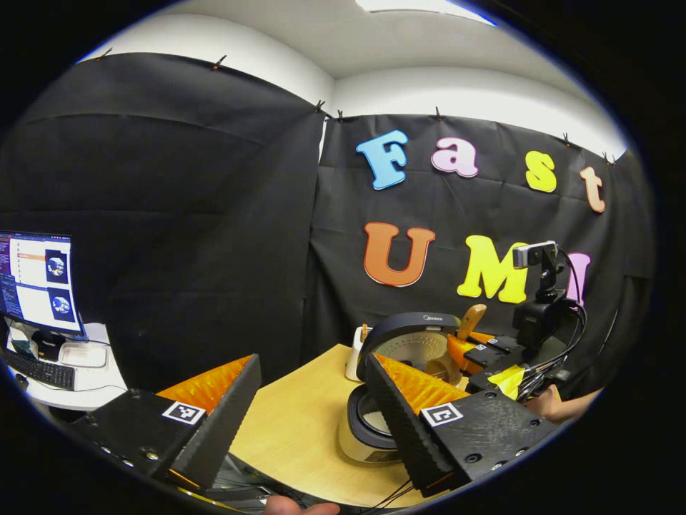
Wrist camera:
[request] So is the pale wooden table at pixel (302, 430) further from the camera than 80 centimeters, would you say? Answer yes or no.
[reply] no
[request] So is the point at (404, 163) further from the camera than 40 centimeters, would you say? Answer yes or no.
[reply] yes
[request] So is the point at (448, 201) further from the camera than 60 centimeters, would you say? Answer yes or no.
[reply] yes
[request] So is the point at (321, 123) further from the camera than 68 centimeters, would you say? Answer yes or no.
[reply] yes
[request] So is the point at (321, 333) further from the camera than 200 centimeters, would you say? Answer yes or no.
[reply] no
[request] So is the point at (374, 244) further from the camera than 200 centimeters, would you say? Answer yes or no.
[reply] no
